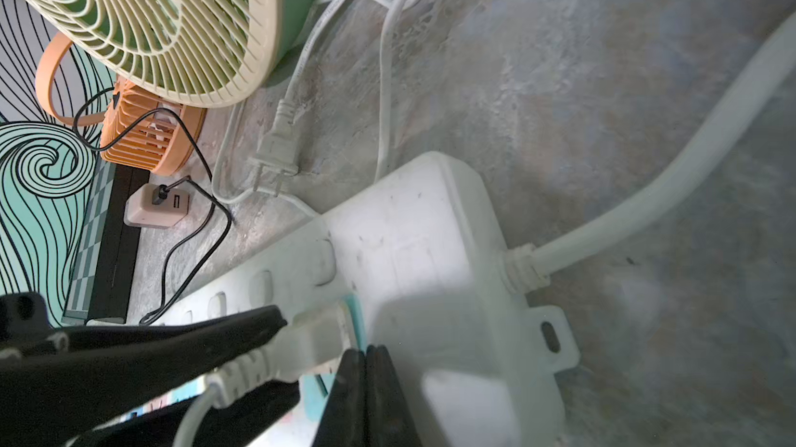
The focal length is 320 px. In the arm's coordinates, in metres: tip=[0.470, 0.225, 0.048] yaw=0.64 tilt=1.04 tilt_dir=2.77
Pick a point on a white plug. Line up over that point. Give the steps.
White plug: at (309, 341)
Where the gripper would land: (362, 363)
Gap right in the picture ≈ -0.021 m
Gap up in the picture ≈ 0.005 m
Picture right, in the arm's axes = (cos(yaw), sin(yaw)) = (cos(0.64), sin(0.64)) = (0.802, 0.597)
Picture up, in the arm's axes = (-sin(yaw), cos(yaw)) = (-0.597, 0.802)
Move = gap right * picture right + gap up * picture up = -0.021 * (0.802, 0.597) + 0.005 * (-0.597, 0.802) = (-0.020, -0.009) m
New position = tip + move = (0.470, 0.225) + (-0.020, -0.009) = (0.450, 0.216) m
Distance to move = sqrt((-0.020)^2 + (-0.009)^2) = 0.022 m
Lined up before moving (within 0.02 m)? 0.022 >= 0.02, so no
